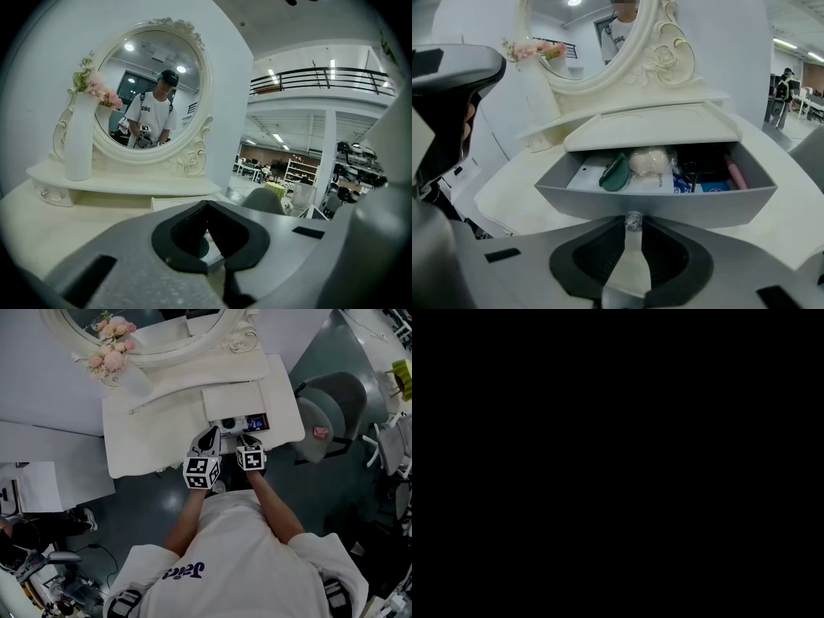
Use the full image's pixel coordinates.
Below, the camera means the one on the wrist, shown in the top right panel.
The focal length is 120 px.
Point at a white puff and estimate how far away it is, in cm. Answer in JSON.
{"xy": [649, 162], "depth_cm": 14.4}
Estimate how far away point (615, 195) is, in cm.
10.3
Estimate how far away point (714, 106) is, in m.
0.174
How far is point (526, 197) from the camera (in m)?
0.204
